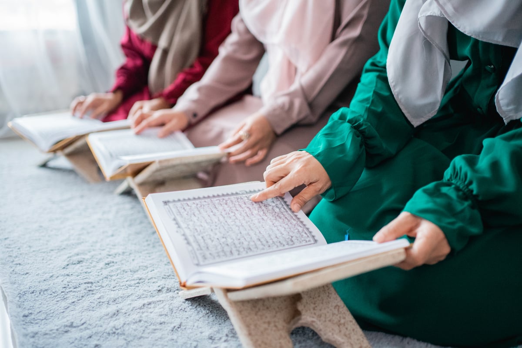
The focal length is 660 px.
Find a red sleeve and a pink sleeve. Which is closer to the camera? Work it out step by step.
Red sleeve: at (133, 64), depth ≈ 173.8 cm
Pink sleeve: at (224, 73), depth ≈ 153.5 cm
Compare the depths: 153.5 < 173.8
Closer to the camera: pink sleeve
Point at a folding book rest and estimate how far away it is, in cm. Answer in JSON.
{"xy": [167, 175], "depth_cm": 133.2}
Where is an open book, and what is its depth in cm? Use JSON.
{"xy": [244, 237], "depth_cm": 93.6}
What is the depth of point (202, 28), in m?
1.670
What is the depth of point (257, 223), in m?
0.965
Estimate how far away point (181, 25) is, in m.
1.635
